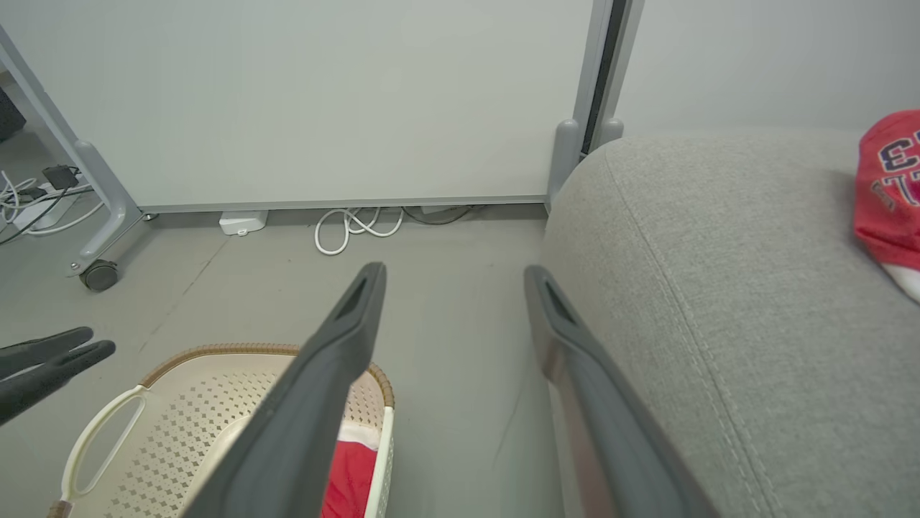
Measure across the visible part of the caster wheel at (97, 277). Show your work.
Actual span ≈ 6.5 cm
Opposite edges: (87, 287), (114, 263)
Apparent span = sqrt((114 - 87)^2 + (287 - 263)^2) = 36 px
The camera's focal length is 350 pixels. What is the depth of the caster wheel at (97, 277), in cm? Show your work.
Depth = focal length * actual span / apparent span = 350 * 6.5 / 36 = 63.2 cm
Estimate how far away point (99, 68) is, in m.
0.560
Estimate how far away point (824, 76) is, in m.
0.545
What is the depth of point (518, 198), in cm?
74.1
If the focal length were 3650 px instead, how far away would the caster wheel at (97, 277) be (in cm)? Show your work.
Depth = focal length * actual span / apparent span = 3650 * 6.5 / 36 = 659.0 cm
